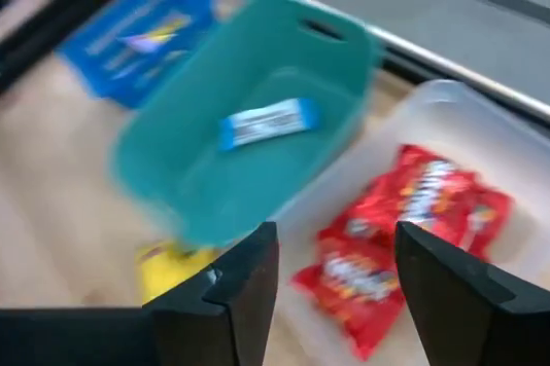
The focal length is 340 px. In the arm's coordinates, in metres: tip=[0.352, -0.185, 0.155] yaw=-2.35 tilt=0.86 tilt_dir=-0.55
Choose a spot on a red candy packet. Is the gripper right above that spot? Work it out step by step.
Red candy packet: pixel (350, 284)
Going straight down, the gripper lands at: (380, 300)
Error right in the image ~ -0.019 m
Error up in the image ~ 0.011 m
Image right, in the arm's axes = (cos(yaw), sin(yaw)) = (cos(-2.35), sin(-2.35)) = (-0.703, -0.711)
Image up, in the arm's axes = (-sin(yaw), cos(yaw)) = (0.711, -0.703)
Move = error right * image right + error up * image up = -0.019 * (-0.703, -0.711) + 0.011 * (0.711, -0.703) = (0.021, 0.006) m
New position = tip + move = (0.352, -0.185) + (0.021, 0.006) = (0.373, -0.179) m
Length of the move = sqrt(0.021**2 + 0.006**2) = 0.022 m
Lined up (within 0.02 m)? 0.022 >= 0.02, so no
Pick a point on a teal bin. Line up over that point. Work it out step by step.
Teal bin: pixel (288, 51)
Going straight down, the gripper lands at: (380, 300)
Error right in the image ~ -0.066 m
Error up in the image ~ 0.230 m
Image right, in the arm's axes = (cos(yaw), sin(yaw)) = (cos(-2.35), sin(-2.35)) = (-0.703, -0.711)
Image up, in the arm's axes = (-sin(yaw), cos(yaw)) = (0.711, -0.703)
Move = error right * image right + error up * image up = -0.066 * (-0.703, -0.711) + 0.230 * (0.711, -0.703) = (0.210, -0.115) m
New position = tip + move = (0.352, -0.185) + (0.210, -0.115) = (0.562, -0.300) m
Length of the move = sqrt(0.210**2 + (-0.115)**2) = 0.239 m
Lined up to begin with (within 0.02 m)? 0.239 >= 0.02, so no
